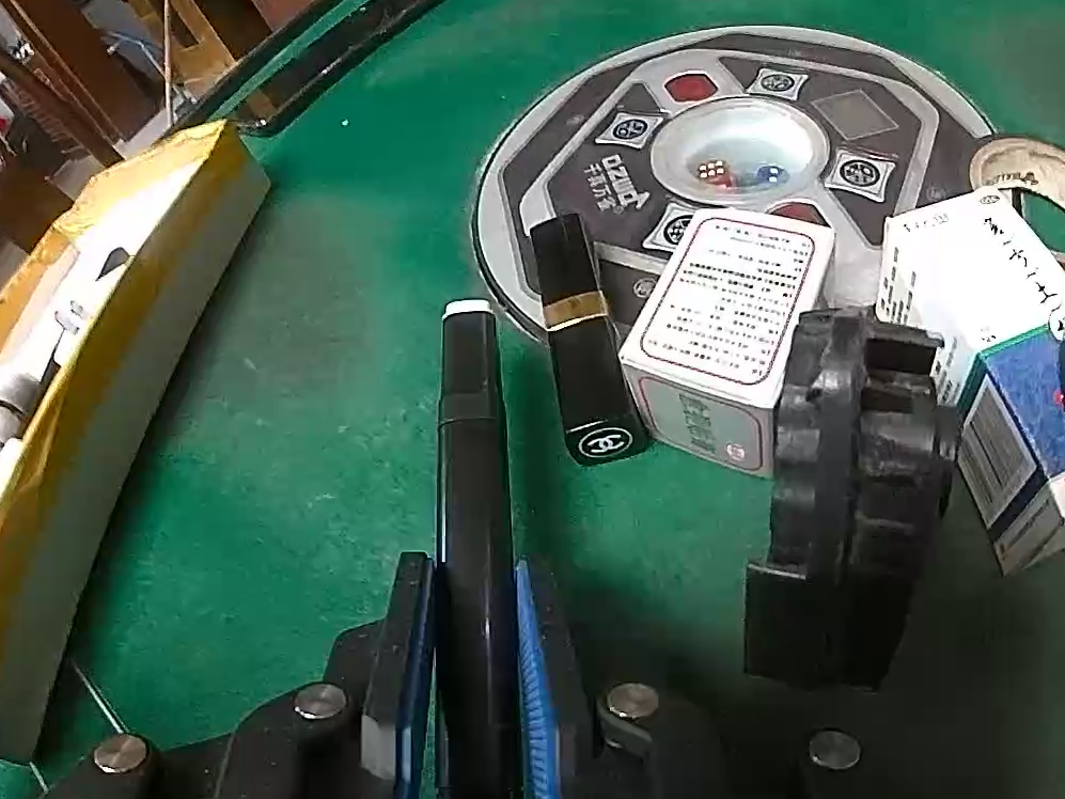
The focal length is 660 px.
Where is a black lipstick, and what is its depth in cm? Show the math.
Location: (581, 345)
Edges: (549, 348), (616, 329)
Span in pixels = √((616 − 549)² + (348 − 329)²) = 70 px
Real span ≈ 1.7 cm
Depth = focal length × real span ÷ span in pixels = 660 × 1.7 ÷ 70 = 16.0 cm
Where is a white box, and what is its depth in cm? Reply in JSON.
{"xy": [736, 334], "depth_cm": 12.4}
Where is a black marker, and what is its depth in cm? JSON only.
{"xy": [474, 495], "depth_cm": 12.6}
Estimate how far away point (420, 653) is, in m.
0.09
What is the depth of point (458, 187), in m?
0.24
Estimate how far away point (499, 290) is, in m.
0.20
